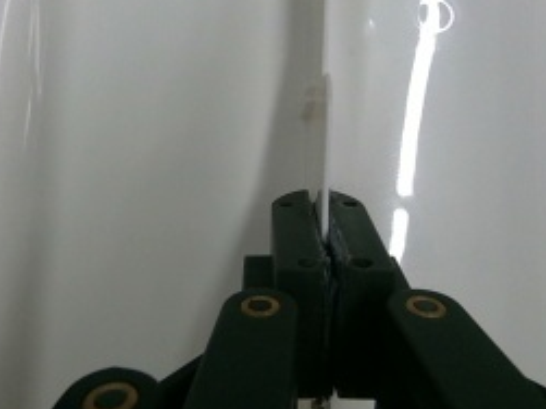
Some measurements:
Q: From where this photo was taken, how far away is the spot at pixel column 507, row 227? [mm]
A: Roughly 182 mm.
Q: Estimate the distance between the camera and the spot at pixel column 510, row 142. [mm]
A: Close to 184 mm.
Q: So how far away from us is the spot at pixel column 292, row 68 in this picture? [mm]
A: It's about 180 mm away.
